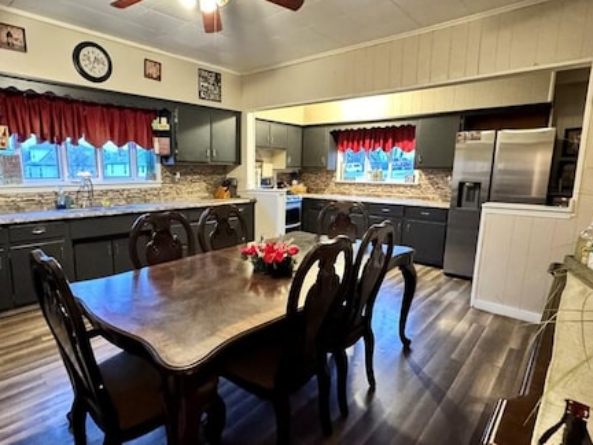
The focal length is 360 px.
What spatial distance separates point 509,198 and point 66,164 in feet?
15.9

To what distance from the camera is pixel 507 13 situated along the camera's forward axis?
3068 mm

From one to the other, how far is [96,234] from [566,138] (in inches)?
212

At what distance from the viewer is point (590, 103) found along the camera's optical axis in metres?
2.88

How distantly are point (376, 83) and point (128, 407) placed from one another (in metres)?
3.56

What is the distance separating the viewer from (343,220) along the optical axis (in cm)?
313

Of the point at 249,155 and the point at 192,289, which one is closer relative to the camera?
the point at 192,289

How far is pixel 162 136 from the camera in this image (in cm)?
421

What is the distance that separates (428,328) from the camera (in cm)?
308

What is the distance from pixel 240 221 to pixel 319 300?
1443mm

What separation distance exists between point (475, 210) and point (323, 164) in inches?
101

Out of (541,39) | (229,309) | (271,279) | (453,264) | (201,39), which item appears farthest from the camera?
(453,264)

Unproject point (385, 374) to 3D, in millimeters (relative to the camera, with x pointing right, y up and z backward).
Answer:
(553, -976, -2364)

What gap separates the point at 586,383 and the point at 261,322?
91cm

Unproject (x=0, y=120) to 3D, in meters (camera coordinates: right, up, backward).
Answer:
(-2.66, 0.92, -2.96)

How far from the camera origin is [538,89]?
4375 millimetres

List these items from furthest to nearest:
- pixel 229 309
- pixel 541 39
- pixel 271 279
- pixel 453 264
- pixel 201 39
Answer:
pixel 453 264, pixel 201 39, pixel 541 39, pixel 271 279, pixel 229 309

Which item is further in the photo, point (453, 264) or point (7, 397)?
point (453, 264)

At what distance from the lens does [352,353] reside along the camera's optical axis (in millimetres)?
2639

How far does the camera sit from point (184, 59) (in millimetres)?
4246

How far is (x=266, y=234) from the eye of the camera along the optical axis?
522cm

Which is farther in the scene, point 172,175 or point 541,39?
point 172,175

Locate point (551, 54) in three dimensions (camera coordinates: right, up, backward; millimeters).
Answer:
(1903, 1273, -2941)
